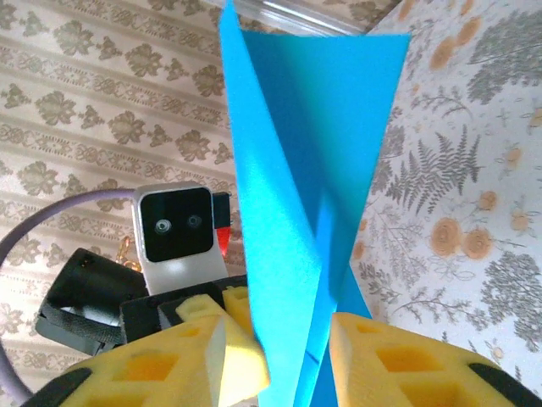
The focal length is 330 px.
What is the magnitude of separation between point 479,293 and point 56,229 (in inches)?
28.19

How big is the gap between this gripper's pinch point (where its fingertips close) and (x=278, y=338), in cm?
3.2

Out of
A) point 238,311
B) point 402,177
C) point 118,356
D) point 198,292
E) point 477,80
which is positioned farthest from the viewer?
point 402,177

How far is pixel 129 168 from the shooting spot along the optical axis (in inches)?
26.79

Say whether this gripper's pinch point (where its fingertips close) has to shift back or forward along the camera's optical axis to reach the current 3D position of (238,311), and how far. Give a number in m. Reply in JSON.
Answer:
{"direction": "forward", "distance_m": 0.067}

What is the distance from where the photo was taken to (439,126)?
15.25 inches

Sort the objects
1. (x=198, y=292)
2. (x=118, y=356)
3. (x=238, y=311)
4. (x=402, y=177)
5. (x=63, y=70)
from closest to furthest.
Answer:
(x=118, y=356)
(x=238, y=311)
(x=198, y=292)
(x=402, y=177)
(x=63, y=70)

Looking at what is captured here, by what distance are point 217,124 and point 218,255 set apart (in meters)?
0.548

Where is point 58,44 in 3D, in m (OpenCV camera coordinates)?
(-0.422, -0.312, 0.643)

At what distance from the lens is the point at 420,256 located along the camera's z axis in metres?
0.366

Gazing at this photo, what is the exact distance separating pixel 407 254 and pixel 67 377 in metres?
0.382

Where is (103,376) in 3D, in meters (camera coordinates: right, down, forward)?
(-0.032, 0.032, 0.061)

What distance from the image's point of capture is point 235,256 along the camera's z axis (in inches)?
28.24

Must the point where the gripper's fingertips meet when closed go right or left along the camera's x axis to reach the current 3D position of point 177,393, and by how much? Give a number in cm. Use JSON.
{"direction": "left", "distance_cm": 1.7}

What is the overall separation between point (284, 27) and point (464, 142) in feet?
1.726

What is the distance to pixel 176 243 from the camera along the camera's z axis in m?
0.195

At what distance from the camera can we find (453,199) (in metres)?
0.337

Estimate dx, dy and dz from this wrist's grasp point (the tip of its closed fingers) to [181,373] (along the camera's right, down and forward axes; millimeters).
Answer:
(-18, -4, -32)

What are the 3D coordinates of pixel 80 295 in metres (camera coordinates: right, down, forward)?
(-0.134, 0.064, 0.227)

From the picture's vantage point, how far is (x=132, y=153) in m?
0.680

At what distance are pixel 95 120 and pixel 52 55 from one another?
145 mm

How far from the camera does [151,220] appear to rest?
0.184 meters

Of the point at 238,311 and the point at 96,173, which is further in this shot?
the point at 96,173

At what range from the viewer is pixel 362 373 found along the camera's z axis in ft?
0.210

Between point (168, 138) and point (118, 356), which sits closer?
point (118, 356)

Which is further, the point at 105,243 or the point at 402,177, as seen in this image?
the point at 105,243

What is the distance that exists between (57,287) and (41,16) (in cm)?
66.1
